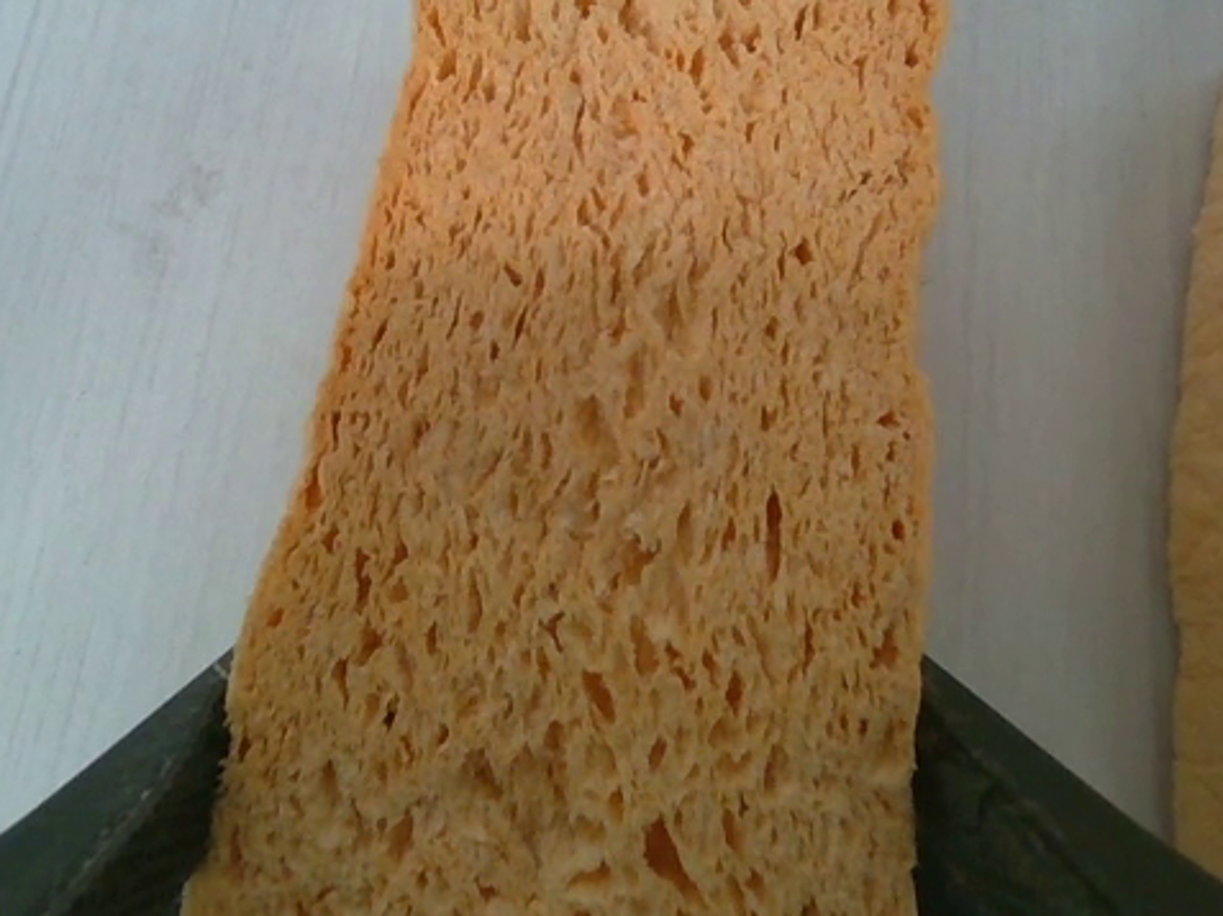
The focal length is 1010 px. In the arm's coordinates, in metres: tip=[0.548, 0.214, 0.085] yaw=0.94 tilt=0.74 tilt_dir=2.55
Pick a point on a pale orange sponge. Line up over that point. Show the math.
Pale orange sponge: pixel (619, 370)
Where the gripper would land: (572, 686)
Error right in the picture ≈ 0.005 m
Error up in the picture ≈ 0.024 m
Picture right, in the arm's axes = (cos(yaw), sin(yaw)) = (cos(0.94), sin(0.94)) = (0.590, 0.808)
Picture up, in the arm's axes = (-sin(yaw), cos(yaw)) = (-0.808, 0.590)
Move = error right × picture right + error up × picture up = 0.005 × (0.590, 0.808) + 0.024 × (-0.808, 0.590) = (-0.016, 0.018) m
Goal = tip + move = (0.548, 0.214) + (-0.016, 0.018) = (0.532, 0.232) m
Distance to move = √((-0.016)² + 0.018²) = 0.024 m
Lined up to begin with (within 0.02 m)? 0.024 ≥ 0.02, so no
